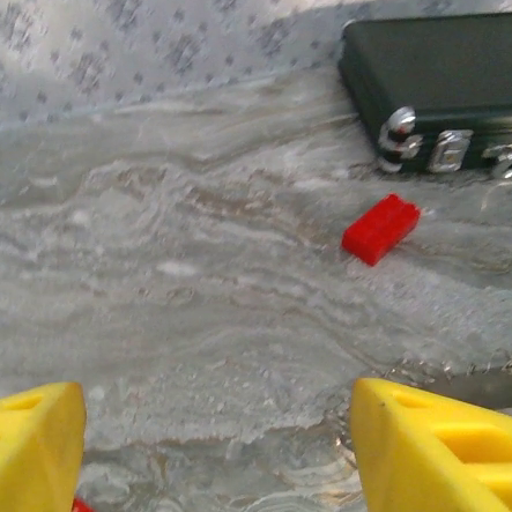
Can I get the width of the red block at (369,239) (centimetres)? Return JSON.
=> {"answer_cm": 3.3}
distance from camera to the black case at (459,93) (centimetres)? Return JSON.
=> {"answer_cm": 39.7}
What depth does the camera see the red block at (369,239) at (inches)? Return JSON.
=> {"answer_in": 14.0}
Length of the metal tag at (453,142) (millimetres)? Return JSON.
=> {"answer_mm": 40}
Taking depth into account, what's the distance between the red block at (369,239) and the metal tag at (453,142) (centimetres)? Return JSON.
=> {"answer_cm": 12.2}
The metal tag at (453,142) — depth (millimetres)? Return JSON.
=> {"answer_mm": 385}
